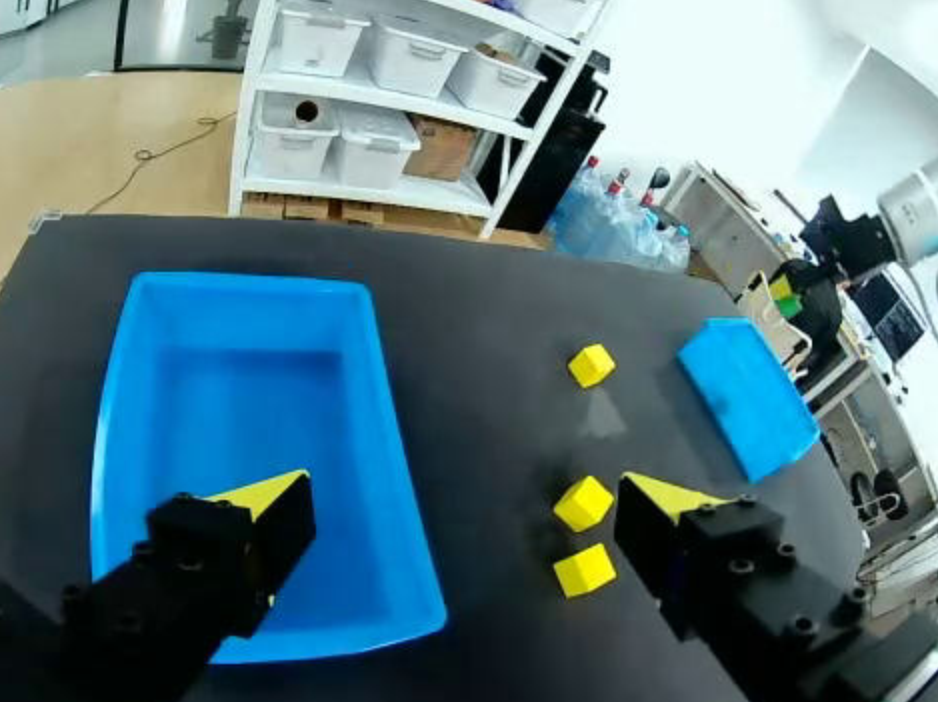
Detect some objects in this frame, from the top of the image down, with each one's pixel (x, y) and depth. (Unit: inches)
white storage bin: [409, 57], 46.7 in
white storage bin: [483, 83], 52.8 in
white storage bin: [375, 147], 55.5 in
white storage bin: [285, 147], 50.7 in
cardboard box: [445, 153], 66.0 in
cardboard box: [255, 205], 56.4 in
cardboard box: [295, 207], 59.1 in
cardboard box: [361, 213], 63.9 in
yellow cube: [593, 363], 16.1 in
blue plastic tray: [217, 383], 10.4 in
blue plastic tray: [751, 397], 17.2 in
yellow cube: [587, 501], 11.5 in
yellow cube: [587, 571], 9.9 in

